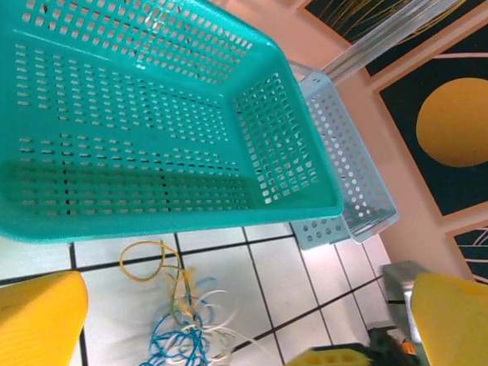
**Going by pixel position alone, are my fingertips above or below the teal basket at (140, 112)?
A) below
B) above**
A) below

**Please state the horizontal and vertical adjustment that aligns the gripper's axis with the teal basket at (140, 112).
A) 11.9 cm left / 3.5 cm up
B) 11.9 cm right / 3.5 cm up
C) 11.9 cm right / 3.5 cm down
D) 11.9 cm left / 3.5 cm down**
D) 11.9 cm left / 3.5 cm down

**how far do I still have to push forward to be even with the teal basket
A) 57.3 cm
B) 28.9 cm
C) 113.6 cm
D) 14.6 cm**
B) 28.9 cm

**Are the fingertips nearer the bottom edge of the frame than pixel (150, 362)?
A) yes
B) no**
B) no

